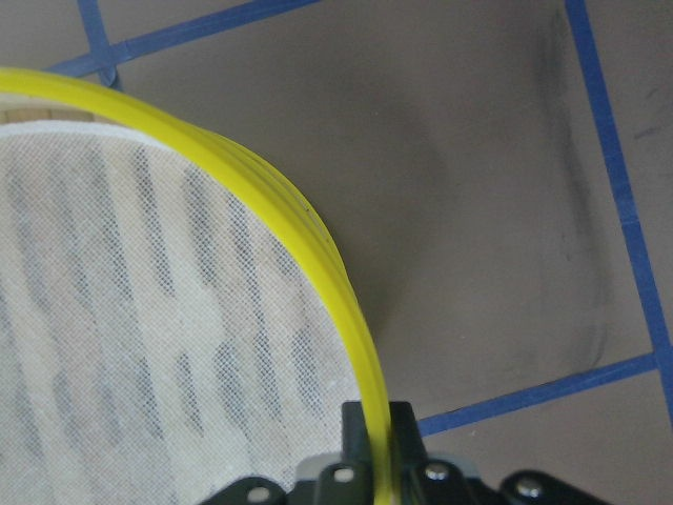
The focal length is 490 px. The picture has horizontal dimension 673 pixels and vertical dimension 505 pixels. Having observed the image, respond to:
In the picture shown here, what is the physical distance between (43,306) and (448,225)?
184mm

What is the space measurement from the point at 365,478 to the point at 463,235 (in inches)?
6.55

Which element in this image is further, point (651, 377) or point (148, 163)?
point (651, 377)

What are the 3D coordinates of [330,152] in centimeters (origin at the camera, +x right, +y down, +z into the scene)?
(-0.6, -5.0, 25.2)

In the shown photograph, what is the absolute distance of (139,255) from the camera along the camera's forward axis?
161 millimetres

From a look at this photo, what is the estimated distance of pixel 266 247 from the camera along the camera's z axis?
156 millimetres

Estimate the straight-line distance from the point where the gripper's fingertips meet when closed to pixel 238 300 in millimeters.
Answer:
63

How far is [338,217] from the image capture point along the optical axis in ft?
0.835

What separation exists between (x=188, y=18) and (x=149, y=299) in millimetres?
159

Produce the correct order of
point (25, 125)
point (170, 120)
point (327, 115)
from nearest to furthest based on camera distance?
point (170, 120) → point (25, 125) → point (327, 115)

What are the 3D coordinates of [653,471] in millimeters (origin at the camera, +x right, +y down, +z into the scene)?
(171, 123, 265)

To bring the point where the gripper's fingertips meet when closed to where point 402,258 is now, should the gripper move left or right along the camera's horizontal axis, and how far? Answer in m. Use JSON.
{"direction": "right", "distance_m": 0.021}

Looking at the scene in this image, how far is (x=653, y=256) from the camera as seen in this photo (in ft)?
0.841

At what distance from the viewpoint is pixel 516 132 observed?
0.824 feet

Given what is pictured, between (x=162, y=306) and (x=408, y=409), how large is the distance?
0.087 m

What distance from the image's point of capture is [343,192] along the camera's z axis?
254 millimetres

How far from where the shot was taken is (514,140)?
251 millimetres

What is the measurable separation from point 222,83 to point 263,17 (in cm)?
3.9

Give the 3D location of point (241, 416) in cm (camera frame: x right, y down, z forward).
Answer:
(-3.4, 5.6, 16.4)

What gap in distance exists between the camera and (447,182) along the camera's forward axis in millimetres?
253

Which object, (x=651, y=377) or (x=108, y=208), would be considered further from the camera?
(x=651, y=377)

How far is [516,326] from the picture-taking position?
25.9 cm

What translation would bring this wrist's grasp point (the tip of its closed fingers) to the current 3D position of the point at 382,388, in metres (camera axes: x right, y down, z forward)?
(0.000, -0.022, -0.026)

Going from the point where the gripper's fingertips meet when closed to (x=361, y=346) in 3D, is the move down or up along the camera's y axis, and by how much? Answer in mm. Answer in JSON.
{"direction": "up", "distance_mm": 34}

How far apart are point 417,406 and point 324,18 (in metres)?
0.209

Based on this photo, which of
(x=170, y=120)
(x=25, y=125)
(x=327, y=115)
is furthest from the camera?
(x=327, y=115)

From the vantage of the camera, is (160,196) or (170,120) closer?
(170,120)
